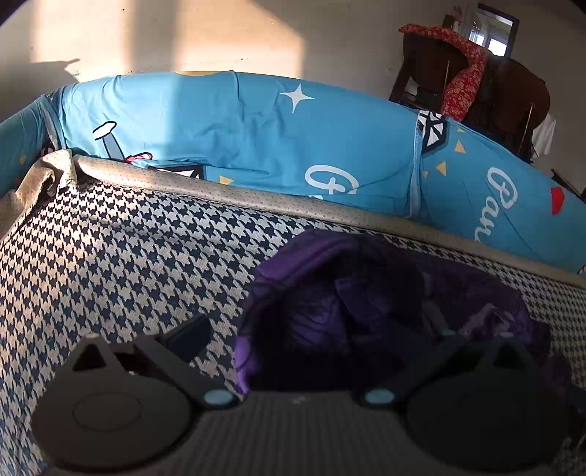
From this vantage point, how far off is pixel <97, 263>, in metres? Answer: Roughly 0.270 metres.
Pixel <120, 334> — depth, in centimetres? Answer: 22.8 centimetres or so.
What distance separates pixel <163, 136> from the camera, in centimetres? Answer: Depth: 36.3 centimetres.
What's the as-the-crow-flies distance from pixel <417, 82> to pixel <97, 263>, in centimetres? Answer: 150.5 centimetres or so.
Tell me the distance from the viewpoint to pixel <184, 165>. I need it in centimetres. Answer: The depth is 37.5 centimetres.
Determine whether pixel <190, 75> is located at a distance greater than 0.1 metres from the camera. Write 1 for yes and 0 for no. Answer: 1
